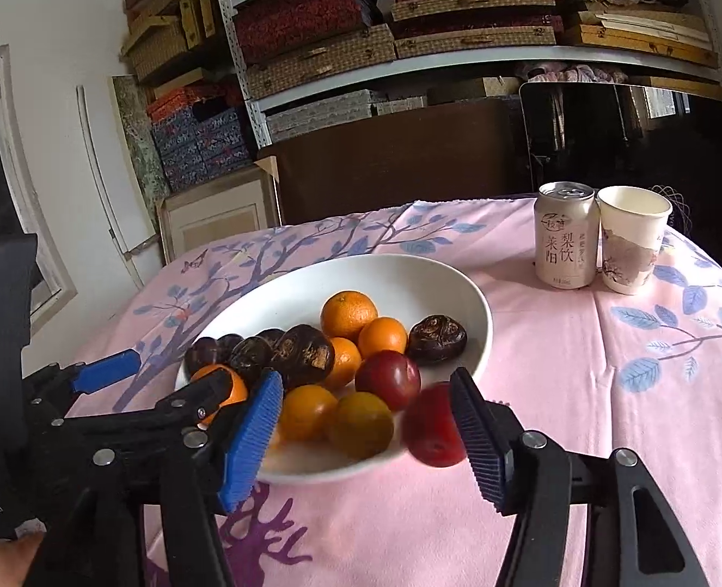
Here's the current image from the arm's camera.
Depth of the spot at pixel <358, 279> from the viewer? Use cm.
From the viewpoint of this photo, the spot at pixel <358, 279> is 35 cm away.
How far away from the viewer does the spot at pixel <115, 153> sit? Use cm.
The camera sees the spot at pixel <115, 153> at a depth of 108 cm.
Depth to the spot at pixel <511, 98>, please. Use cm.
From the lens, the spot at pixel <511, 98> is about 83 cm away.
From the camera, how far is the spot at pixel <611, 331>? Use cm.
The spot at pixel <611, 331> is at a depth of 21 cm.
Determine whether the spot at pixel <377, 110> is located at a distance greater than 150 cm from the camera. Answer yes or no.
No.
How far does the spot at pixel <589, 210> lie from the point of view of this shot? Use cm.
The spot at pixel <589, 210> appears at a camera distance of 23 cm.
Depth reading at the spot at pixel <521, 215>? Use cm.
The camera is separated from the spot at pixel <521, 215> by 41 cm.
